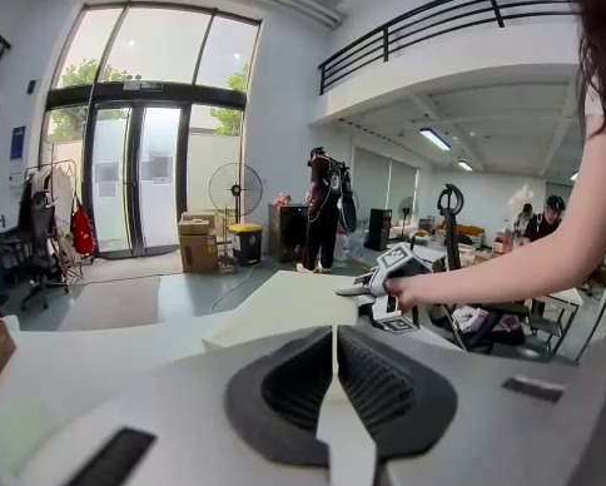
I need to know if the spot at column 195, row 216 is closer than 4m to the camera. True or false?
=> true
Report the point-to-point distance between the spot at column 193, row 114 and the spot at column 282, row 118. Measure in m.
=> 1.48
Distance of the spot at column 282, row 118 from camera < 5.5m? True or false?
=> true
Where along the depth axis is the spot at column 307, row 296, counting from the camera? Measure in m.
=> 0.43
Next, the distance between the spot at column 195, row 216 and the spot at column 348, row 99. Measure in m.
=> 2.75
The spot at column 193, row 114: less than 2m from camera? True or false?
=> false
